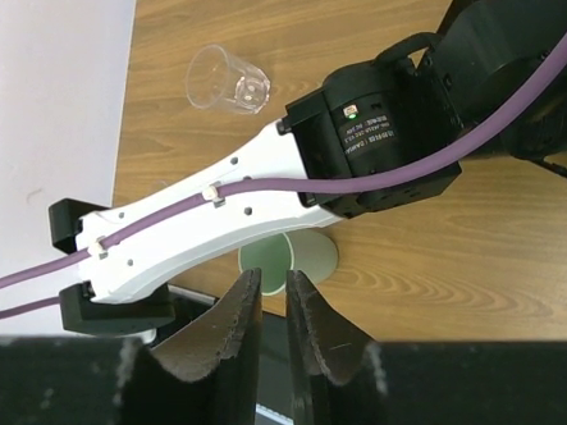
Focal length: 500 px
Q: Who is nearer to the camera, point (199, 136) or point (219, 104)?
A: point (219, 104)
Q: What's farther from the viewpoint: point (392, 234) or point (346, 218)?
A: point (392, 234)
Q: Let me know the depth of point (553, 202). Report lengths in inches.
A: 18.0
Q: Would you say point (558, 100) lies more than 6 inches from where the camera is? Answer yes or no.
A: yes
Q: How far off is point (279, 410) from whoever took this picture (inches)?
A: 25.2
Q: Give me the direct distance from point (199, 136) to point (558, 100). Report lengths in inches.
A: 23.8
